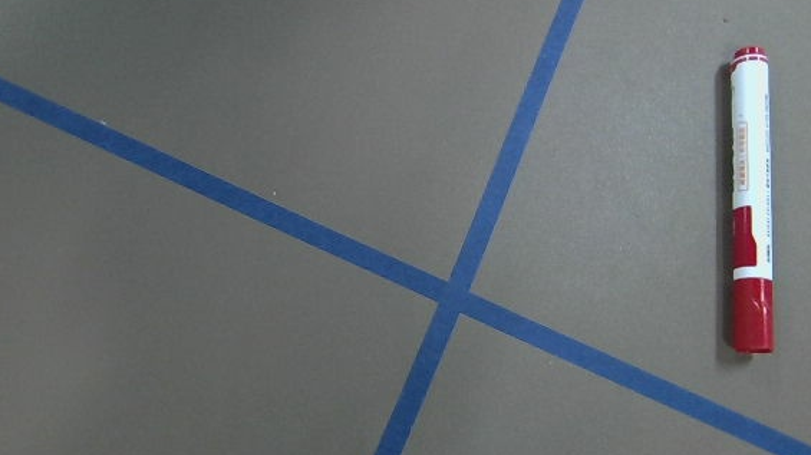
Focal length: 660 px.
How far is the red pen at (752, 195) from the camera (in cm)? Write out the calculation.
Actual span: about 14.3 cm
Opposite edges: (751, 46), (754, 352)
Span in the image = sqrt((754 - 751)^2 + (352 - 46)^2) = 306 px
Depth = focal length * actual span / span in the image = 660 * 14.3 / 306 = 30.8 cm
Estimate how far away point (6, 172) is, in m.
0.284
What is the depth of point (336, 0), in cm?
31.2
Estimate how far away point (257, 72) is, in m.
0.302
